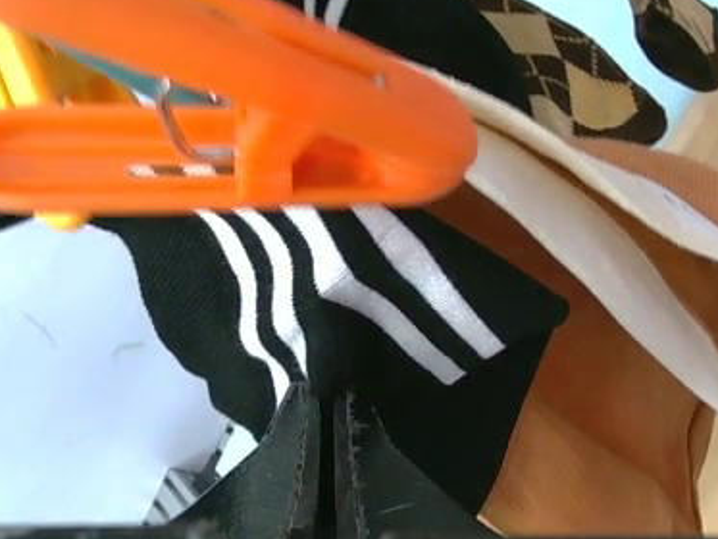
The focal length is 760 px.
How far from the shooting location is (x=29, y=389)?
2.448ft

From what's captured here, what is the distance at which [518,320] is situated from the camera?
0.508 ft

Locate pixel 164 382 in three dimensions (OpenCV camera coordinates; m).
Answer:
(-0.226, 0.132, 0.830)

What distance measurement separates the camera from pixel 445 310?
6.08 inches

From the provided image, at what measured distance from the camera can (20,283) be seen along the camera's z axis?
28.42 inches

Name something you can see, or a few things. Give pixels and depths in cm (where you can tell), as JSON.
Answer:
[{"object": "striped sock", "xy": [285, 297], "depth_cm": 15.0}, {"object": "tan sock", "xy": [561, 56]}]

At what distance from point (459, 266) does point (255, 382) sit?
0.050m

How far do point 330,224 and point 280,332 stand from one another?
25 millimetres

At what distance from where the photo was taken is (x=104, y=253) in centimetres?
76.5

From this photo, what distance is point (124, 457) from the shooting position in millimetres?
819

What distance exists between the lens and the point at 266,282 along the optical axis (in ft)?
0.496

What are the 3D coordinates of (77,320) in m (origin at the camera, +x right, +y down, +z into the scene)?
(-0.300, 0.056, 0.763)

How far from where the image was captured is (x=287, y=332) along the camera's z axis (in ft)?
0.493
